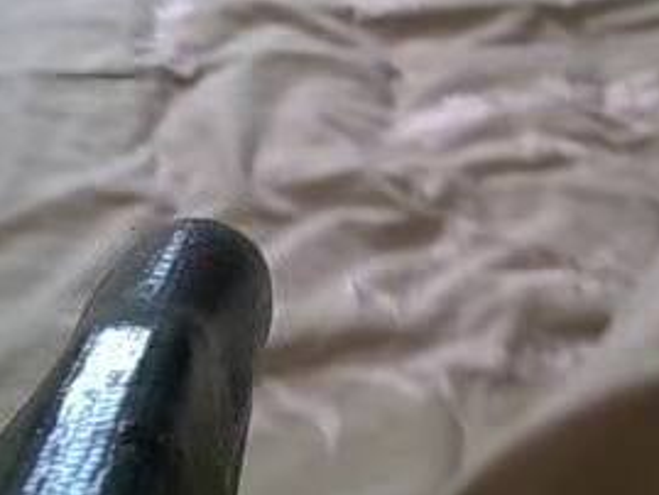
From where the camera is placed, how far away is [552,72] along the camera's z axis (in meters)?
0.644

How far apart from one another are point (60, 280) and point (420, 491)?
207mm

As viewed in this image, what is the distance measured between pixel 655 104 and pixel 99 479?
0.606 m

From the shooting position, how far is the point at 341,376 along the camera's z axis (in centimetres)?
43.3

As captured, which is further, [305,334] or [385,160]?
[385,160]

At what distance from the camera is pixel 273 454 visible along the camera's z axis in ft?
1.322

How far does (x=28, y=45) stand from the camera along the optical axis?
2.160 ft

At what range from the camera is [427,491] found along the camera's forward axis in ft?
1.262

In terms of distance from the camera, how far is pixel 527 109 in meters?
0.610

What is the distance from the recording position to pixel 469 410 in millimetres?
416

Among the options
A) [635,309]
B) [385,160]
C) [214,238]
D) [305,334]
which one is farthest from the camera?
[385,160]

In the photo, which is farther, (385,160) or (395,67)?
(395,67)

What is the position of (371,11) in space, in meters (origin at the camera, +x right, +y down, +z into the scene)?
(0.030, -0.166, 0.699)

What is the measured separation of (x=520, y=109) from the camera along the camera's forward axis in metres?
0.610

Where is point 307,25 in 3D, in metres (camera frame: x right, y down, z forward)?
(-0.014, -0.151, 0.683)

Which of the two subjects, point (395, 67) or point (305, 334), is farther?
point (395, 67)

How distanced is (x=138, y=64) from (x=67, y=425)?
0.597 m

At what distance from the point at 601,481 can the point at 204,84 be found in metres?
0.391

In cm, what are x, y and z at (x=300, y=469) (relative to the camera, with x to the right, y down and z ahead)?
(-1.1, 8.9, 39.6)

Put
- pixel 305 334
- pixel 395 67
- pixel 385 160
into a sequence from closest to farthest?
pixel 305 334 → pixel 385 160 → pixel 395 67

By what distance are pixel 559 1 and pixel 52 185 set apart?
386 millimetres

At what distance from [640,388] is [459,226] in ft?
0.695

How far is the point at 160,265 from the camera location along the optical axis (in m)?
0.090
